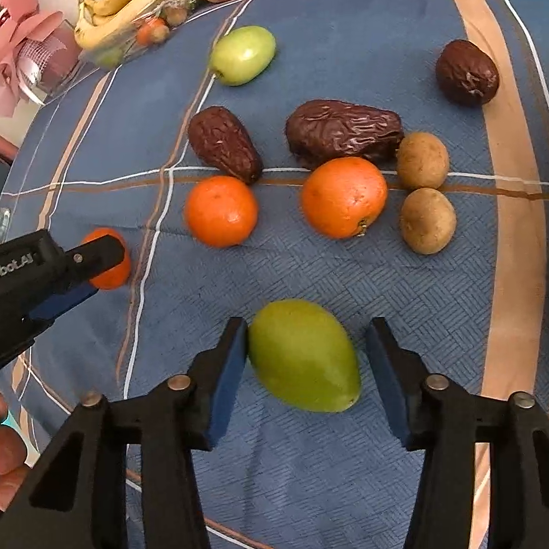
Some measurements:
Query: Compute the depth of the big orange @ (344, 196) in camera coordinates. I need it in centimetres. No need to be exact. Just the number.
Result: 11
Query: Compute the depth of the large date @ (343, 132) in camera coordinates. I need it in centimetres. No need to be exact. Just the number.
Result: 13
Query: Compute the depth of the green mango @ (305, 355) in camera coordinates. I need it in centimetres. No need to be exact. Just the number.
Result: 10
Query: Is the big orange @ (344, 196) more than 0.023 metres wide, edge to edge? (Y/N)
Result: Y
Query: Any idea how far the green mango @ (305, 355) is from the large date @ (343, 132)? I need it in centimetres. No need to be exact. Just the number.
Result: 9
